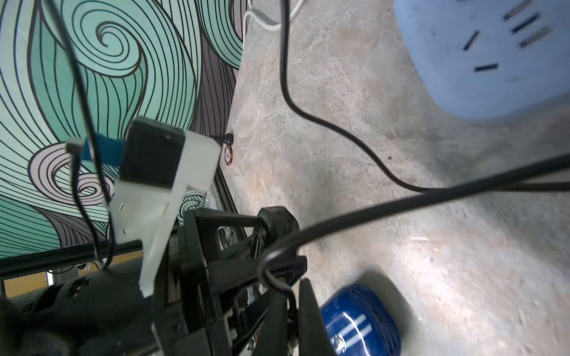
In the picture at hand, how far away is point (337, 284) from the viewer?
7.56 inches

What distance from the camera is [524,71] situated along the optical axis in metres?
0.073

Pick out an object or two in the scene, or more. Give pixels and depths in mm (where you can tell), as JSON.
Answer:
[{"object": "pale blue power strip", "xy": [481, 61], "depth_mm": 81}, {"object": "thin black cable", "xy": [401, 203]}]

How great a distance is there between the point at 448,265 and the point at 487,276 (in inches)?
0.65

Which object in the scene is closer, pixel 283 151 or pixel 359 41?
pixel 359 41

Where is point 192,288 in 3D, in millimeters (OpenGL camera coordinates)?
(-58, -63, -120)

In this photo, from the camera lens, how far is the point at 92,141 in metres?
0.099

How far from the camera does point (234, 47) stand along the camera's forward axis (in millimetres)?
382

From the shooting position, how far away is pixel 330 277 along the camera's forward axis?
0.199 metres

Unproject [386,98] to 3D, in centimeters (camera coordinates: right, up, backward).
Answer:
(6.9, 5.1, -14.2)

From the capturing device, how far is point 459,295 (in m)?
0.113

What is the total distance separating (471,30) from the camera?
0.083m

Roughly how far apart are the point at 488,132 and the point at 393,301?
0.120 m

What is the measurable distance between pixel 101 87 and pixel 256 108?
267 mm

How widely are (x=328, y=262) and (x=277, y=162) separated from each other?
5.23 inches

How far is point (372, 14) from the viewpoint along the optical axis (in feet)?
0.486

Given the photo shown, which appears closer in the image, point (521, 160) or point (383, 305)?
point (521, 160)

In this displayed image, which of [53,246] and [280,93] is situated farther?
[53,246]
